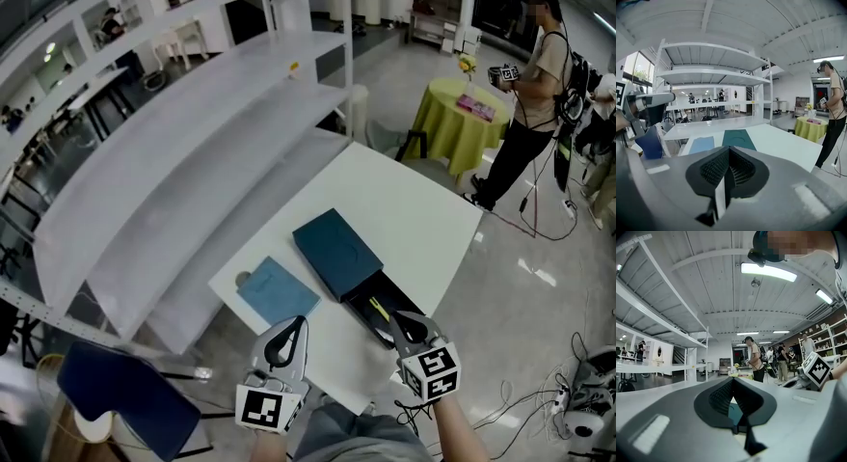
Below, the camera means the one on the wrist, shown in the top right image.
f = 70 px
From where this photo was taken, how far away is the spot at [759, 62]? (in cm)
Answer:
In this image, the depth of the spot at [759, 62] is roughly 113 centimeters.
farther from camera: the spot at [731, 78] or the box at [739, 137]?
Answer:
When the spot at [731, 78] and the box at [739, 137] are compared by camera distance, the farther is the spot at [731, 78].
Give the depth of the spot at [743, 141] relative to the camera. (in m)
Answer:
Looking through the camera, the spot at [743, 141] is about 0.34 meters away.
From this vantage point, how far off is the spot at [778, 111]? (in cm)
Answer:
The distance between the lens and the spot at [778, 111] is 353 centimeters.
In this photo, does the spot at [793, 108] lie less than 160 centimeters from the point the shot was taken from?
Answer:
no
